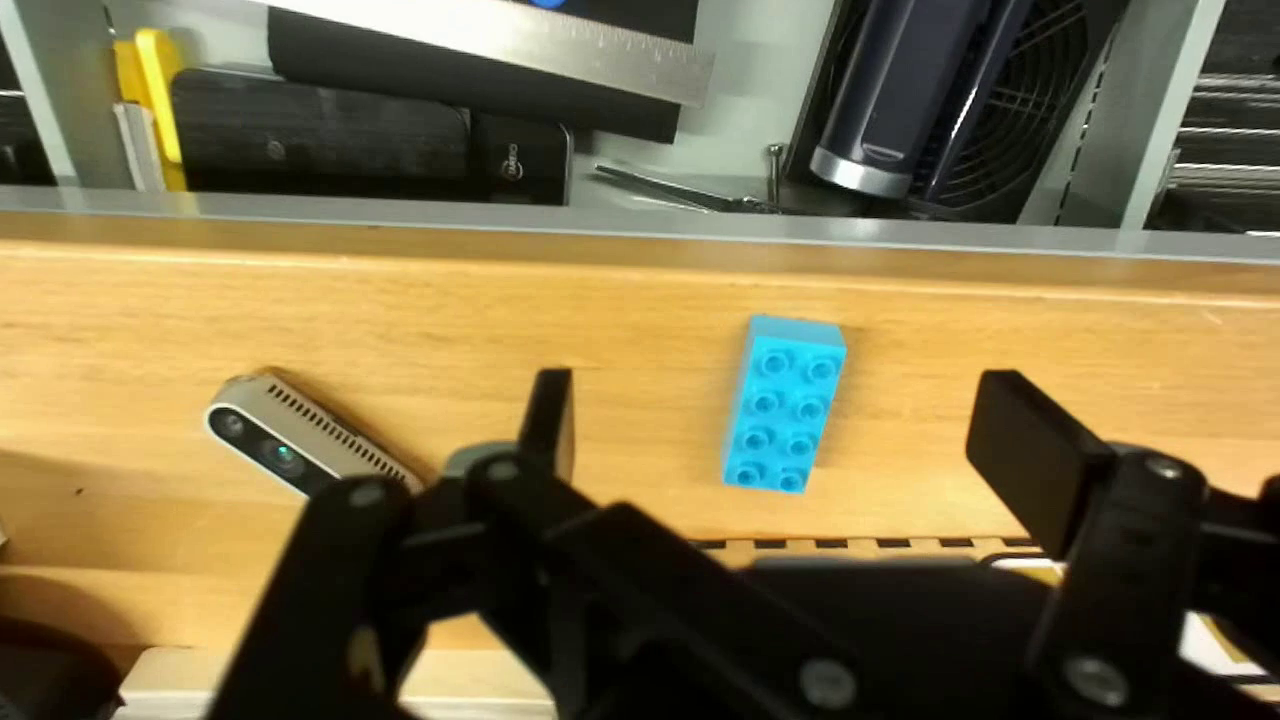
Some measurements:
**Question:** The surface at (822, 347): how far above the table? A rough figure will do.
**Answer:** 2 centimeters

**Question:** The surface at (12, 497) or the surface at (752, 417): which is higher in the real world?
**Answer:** The surface at (752, 417)

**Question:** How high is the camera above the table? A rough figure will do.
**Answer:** 24 centimeters

